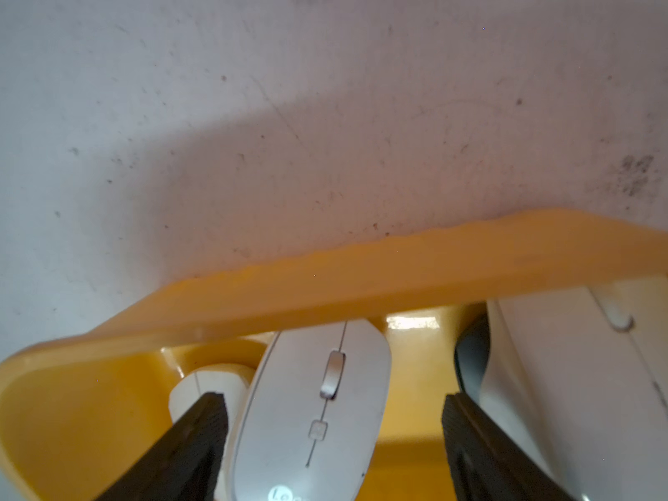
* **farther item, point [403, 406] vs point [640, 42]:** point [403, 406]
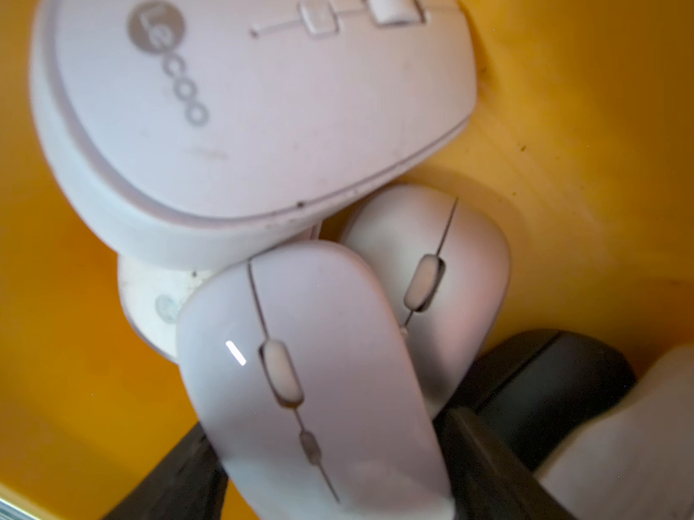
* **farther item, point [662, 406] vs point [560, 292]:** point [560, 292]
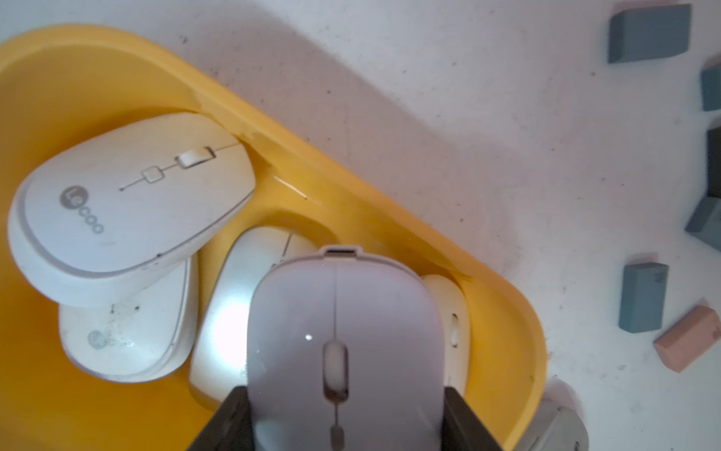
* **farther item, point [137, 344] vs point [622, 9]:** point [622, 9]
